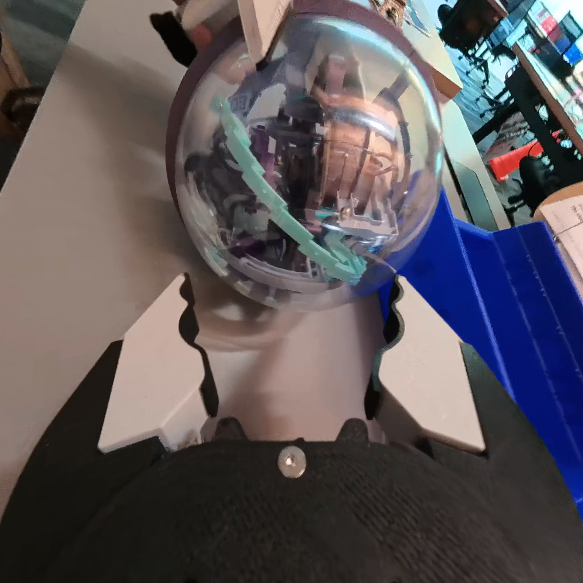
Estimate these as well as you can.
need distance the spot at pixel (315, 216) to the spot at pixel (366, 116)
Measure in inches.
1.8 in
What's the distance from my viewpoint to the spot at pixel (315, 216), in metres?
0.106 m
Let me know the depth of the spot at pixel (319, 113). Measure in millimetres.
99 mm
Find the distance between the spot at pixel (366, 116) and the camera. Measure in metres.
0.101 m
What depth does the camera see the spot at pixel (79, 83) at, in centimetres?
20.6 cm
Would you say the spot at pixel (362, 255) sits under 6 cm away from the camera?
no
